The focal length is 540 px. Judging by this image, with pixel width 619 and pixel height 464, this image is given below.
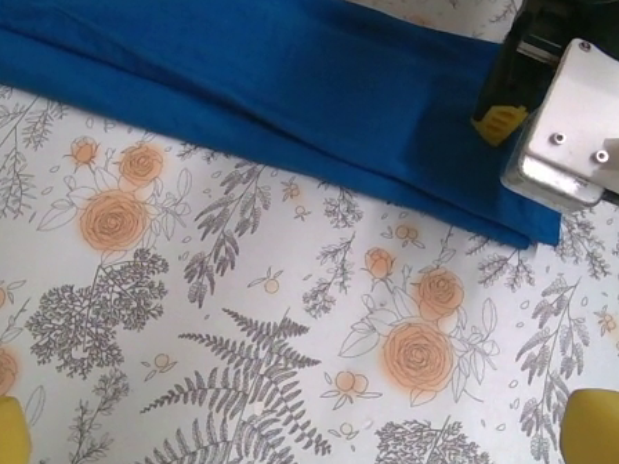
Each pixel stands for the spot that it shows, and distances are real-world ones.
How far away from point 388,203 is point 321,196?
4.3 centimetres

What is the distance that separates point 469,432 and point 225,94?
24.9cm

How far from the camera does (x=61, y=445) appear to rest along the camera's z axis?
0.876ft

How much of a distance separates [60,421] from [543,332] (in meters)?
0.270

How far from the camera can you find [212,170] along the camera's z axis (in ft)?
1.115

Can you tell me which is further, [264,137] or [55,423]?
[264,137]

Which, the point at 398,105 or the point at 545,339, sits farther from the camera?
the point at 398,105

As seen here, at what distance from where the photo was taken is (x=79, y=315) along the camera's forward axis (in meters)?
0.294

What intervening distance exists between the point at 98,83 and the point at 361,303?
8.90 inches

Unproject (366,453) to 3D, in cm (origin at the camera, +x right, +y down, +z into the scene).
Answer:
(2.9, 11.4, 28.0)

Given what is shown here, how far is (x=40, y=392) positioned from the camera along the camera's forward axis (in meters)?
0.276

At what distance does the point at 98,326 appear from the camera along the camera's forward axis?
0.293m

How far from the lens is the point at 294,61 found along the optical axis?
1.224 feet

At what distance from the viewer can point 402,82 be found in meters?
0.376

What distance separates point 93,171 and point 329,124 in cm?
15.5

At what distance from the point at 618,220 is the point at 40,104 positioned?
0.385 m

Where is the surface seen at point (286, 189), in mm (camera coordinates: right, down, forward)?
(-15, -27, 339)

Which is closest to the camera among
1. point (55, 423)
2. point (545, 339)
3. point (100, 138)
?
point (55, 423)

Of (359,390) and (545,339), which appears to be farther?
(545,339)

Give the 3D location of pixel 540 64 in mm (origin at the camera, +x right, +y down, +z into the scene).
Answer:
(123, -89, 288)

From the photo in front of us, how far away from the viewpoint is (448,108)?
0.369m

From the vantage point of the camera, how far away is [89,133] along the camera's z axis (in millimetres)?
343

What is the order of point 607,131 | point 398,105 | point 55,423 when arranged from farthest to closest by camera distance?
point 398,105 > point 55,423 > point 607,131
